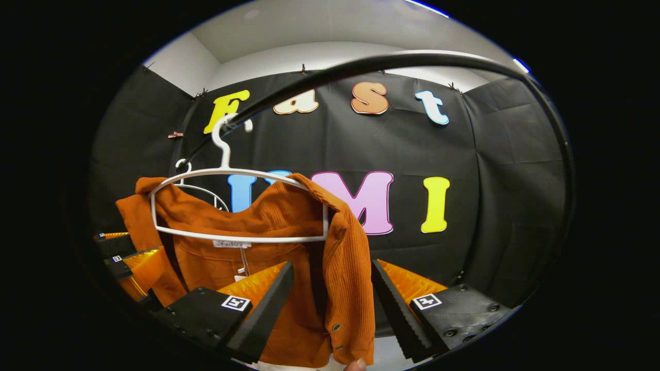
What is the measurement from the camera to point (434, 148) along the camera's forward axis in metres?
0.690

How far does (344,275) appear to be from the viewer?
0.507ft

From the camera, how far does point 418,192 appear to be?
668 millimetres

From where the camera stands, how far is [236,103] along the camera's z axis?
704 mm

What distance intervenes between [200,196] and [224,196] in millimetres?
193

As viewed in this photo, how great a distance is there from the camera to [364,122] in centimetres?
71.8

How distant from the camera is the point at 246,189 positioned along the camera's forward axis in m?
0.663

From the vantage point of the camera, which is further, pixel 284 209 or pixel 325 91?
pixel 325 91

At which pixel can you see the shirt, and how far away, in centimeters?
[345,268], 15.6 centimeters

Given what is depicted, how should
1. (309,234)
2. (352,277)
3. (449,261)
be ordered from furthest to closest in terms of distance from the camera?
(449,261)
(309,234)
(352,277)

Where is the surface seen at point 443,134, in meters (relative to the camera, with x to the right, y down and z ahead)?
(0.606, -0.339, 0.696)

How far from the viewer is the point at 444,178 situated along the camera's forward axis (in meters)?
0.668

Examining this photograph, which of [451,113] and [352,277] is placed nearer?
[352,277]

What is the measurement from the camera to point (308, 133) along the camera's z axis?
71.3 centimetres

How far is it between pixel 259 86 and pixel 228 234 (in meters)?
0.990

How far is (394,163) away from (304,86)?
64.5cm

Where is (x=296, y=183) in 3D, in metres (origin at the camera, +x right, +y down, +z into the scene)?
(-0.043, -0.008, 0.198)

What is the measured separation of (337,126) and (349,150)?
0.494 feet

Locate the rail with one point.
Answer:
[361, 64]
